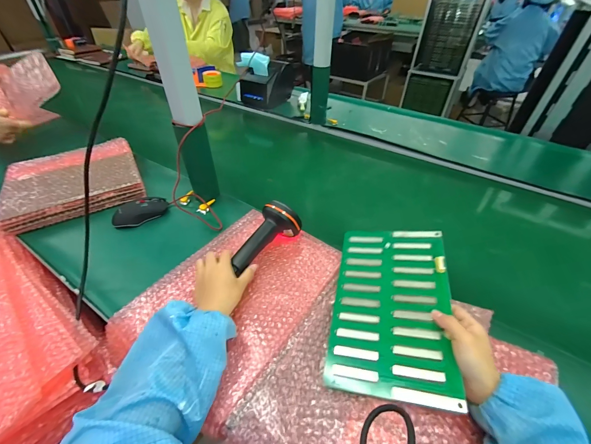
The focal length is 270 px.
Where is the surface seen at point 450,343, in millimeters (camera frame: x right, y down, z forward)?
(204, 160, 359)

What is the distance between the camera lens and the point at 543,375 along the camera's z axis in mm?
376

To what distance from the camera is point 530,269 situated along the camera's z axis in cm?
55.2

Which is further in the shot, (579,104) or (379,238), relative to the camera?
(579,104)

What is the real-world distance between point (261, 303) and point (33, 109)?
104.0 cm

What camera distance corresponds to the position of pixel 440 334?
1.213 ft

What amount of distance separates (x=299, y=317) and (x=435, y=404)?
0.21 m

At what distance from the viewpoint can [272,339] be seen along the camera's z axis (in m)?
0.41

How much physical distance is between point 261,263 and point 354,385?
0.25 meters

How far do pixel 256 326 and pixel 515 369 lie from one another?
0.38 metres

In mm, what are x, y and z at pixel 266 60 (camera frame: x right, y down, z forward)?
(-116, -640, 1081)

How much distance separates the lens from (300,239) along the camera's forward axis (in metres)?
0.57

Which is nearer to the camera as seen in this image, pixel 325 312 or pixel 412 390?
pixel 412 390

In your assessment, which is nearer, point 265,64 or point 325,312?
point 325,312

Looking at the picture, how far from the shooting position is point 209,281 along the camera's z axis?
1.375ft

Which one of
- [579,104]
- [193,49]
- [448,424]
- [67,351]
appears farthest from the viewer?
[193,49]

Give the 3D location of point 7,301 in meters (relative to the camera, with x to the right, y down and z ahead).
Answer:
(-0.469, 0.129, 0.444)

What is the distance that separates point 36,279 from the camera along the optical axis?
0.50 m

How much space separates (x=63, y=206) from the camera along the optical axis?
602 millimetres

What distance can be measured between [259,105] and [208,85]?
1.401 ft

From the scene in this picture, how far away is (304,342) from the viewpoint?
0.41 meters

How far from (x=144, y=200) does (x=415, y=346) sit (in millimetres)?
599

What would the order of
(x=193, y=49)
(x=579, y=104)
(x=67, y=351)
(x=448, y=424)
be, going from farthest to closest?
(x=193, y=49)
(x=579, y=104)
(x=67, y=351)
(x=448, y=424)
